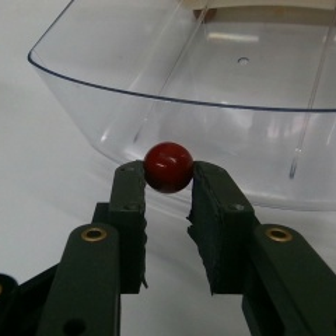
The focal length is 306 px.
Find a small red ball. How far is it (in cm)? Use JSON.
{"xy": [168, 167], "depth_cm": 9.3}
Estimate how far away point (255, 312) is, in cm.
6.8
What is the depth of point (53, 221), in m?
0.159
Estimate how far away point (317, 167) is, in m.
0.140
